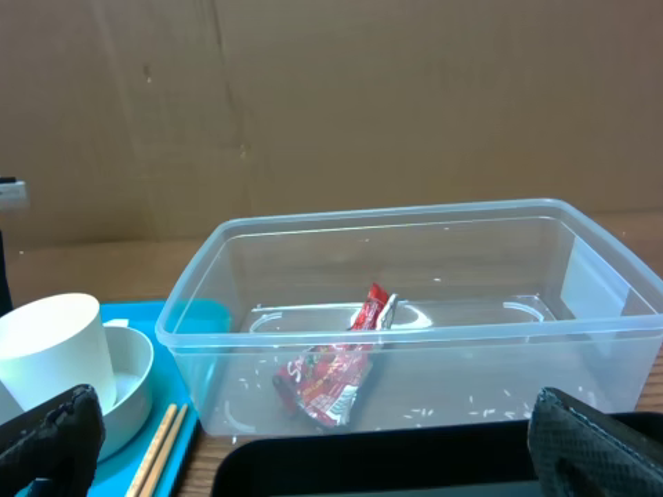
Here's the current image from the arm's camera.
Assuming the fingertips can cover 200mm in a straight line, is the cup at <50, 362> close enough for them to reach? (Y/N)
N
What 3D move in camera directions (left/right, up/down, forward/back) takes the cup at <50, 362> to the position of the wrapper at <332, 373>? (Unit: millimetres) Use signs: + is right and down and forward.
(+182, +6, -3)
